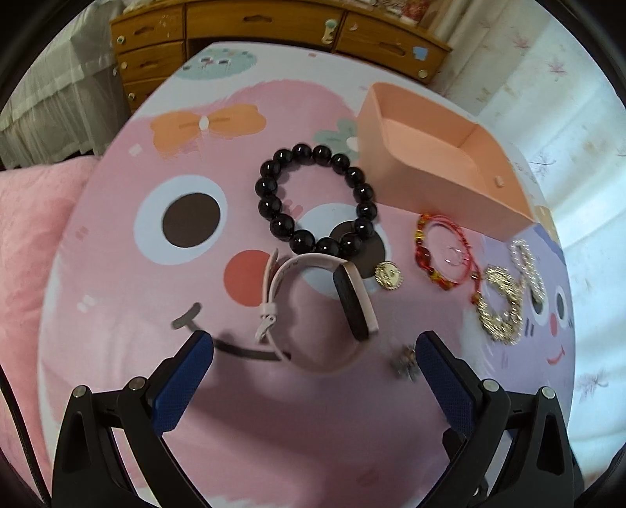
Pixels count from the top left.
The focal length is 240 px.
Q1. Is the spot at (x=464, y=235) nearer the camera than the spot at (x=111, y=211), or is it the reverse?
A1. the spot at (x=111, y=211)

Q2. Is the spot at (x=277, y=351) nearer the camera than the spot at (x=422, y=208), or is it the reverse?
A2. the spot at (x=277, y=351)

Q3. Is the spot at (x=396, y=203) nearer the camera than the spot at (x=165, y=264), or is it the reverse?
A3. the spot at (x=165, y=264)

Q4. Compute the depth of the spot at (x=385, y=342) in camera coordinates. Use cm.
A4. 13.9 centimetres

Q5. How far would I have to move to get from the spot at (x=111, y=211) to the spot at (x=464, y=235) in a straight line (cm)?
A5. 28.6 centimetres

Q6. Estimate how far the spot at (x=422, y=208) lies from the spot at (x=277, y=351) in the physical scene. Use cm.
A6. 14.9 centimetres

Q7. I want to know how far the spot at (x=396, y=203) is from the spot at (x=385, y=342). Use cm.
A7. 10.2 centimetres

